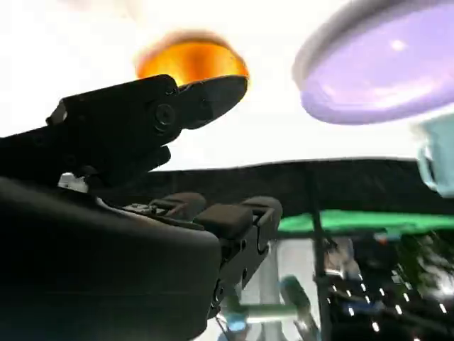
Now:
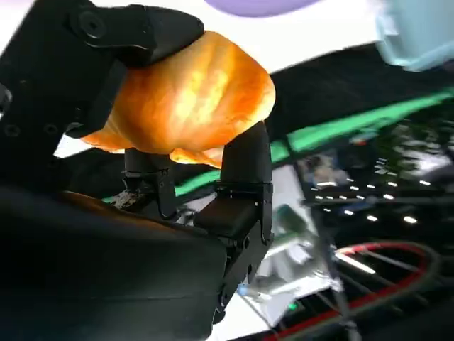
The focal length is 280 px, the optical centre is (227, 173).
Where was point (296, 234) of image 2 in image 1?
[296, 308]
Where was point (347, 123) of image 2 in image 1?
[376, 218]
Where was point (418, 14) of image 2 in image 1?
[452, 153]
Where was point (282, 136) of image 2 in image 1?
[315, 211]
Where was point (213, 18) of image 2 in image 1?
[302, 114]
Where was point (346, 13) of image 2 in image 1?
[397, 134]
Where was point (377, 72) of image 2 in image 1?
[413, 182]
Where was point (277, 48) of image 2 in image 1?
[336, 143]
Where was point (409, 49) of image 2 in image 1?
[441, 176]
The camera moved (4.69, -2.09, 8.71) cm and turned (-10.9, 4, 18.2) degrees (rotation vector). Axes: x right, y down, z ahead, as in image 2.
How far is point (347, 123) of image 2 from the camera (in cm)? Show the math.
In image 1: (376, 218)
Lens distortion: small
With the camera's turn undone = (376, 218) rotated by (10.9, -4, -18.2) degrees = (351, 120)
Shift in x = 351 - 347 = 4 px, too small to triangulate
Depth by eye ≈ 83.6 cm
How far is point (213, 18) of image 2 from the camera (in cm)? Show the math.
In image 1: (302, 114)
Lens distortion: small
With the camera's turn undone = (302, 114) rotated by (10.9, -4, -18.2) degrees = (254, 38)
Shift in x = 254 - 213 = 41 px
Pixels from centre = 254 - 227 = 27 px
Depth = (focal length × move right - pixels from centre × move ahead) / shift = (280 × 4.69 - 27 × 8.71) / 41 = (1313.2 - 235.17) / 41 = 1078.03 / 41 = 26.3 cm
